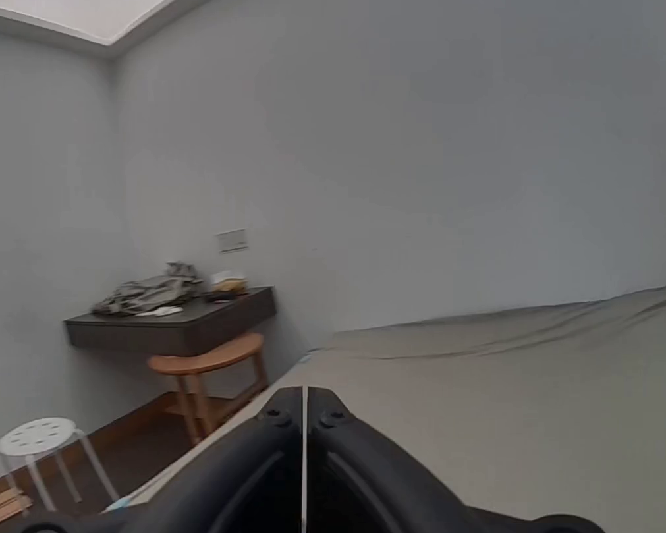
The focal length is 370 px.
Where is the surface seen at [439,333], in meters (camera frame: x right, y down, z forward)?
(0.405, 0.260, 1.389)

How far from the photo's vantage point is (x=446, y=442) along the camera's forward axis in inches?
28.60

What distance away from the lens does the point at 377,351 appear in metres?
1.34

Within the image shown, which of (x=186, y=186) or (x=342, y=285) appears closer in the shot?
(x=342, y=285)

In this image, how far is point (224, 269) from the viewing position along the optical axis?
73.83 inches

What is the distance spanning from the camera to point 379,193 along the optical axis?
1.52m

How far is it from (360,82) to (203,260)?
3.929ft

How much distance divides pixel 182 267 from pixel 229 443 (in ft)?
6.35

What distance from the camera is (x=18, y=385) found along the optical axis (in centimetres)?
132.5

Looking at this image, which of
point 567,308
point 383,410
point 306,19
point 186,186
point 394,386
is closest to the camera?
point 383,410

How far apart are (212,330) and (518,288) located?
1198 mm

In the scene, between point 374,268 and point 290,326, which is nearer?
point 374,268

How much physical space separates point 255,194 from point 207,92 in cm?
62.7

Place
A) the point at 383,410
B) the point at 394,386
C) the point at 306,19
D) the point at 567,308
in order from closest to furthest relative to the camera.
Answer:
the point at 383,410
the point at 394,386
the point at 567,308
the point at 306,19

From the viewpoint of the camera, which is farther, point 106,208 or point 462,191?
point 106,208

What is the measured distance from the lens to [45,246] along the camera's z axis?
5.124ft

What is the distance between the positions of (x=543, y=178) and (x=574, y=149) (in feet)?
0.57

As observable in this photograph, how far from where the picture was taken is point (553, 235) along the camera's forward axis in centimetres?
130.2

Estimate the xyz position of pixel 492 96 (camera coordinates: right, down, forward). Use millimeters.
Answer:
(638, -650, 1287)

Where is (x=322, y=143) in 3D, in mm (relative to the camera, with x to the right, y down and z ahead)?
(-42, -534, 1566)

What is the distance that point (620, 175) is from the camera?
116.0 centimetres

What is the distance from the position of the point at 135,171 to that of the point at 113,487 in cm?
175.5

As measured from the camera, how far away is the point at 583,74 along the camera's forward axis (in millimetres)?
1138
